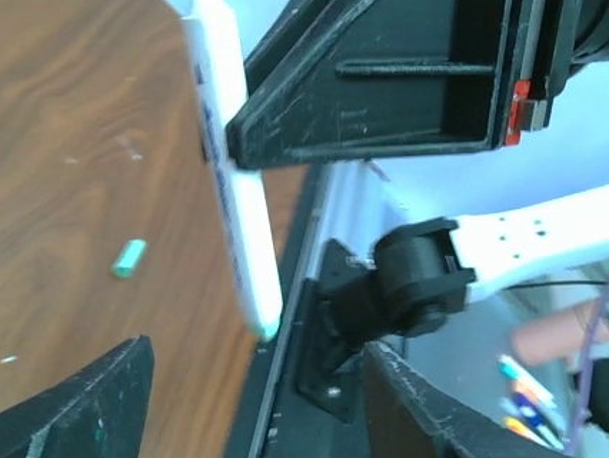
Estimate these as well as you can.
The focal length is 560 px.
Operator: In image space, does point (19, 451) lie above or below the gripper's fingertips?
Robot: Below
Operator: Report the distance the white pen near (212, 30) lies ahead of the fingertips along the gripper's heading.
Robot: Approx. 45 mm
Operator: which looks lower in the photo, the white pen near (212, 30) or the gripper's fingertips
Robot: The gripper's fingertips
